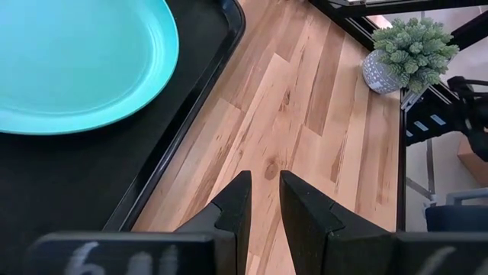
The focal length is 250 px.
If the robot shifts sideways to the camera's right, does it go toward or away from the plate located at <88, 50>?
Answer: Away from
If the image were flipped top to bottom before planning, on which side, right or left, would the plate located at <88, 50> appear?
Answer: Left
